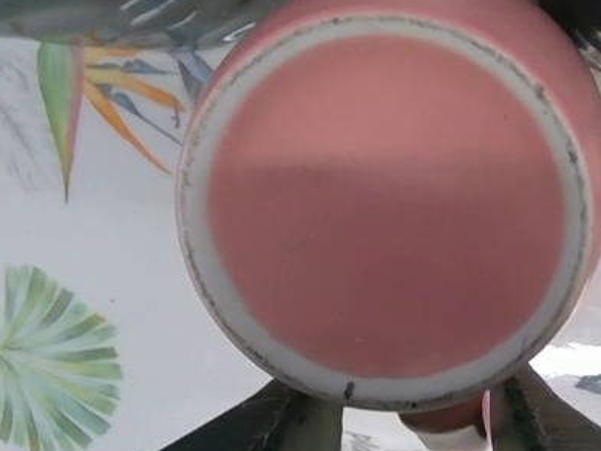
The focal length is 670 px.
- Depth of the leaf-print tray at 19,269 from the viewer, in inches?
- Approximately 9 inches.
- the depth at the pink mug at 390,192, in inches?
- Approximately 3 inches.
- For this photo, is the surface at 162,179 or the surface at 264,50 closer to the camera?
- The surface at 264,50.
